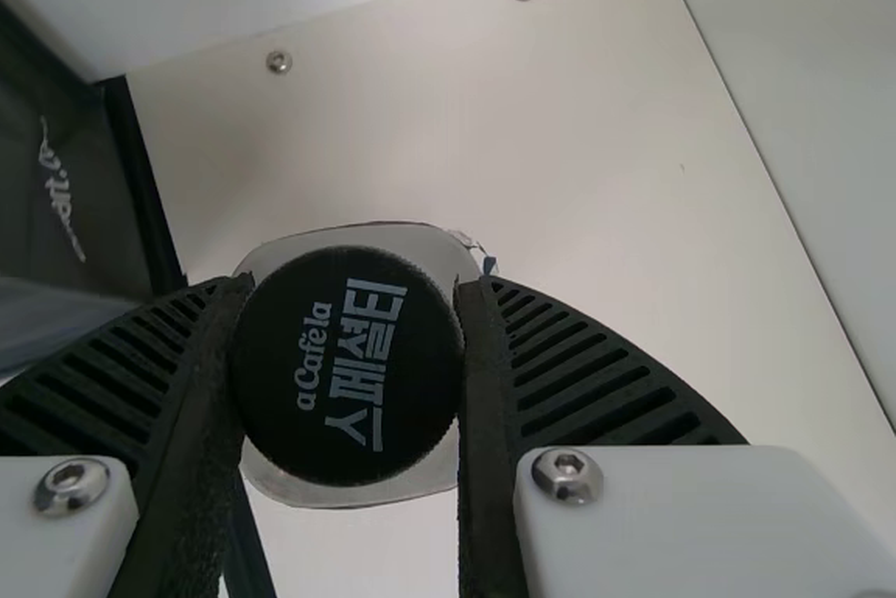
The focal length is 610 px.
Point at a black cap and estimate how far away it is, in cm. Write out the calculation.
Location: (347, 346)
Opposite edges: (346, 246), (346, 485)
Size in pixels = 485 - 246 = 239 px
Physical size ~ 3.6 cm
Depth = focal length * physical size / size in pixels = 610 * 3.6 / 239 = 9.2 cm
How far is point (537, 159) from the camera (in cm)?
31.0
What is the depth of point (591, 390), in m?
0.082
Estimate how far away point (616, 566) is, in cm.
5.4
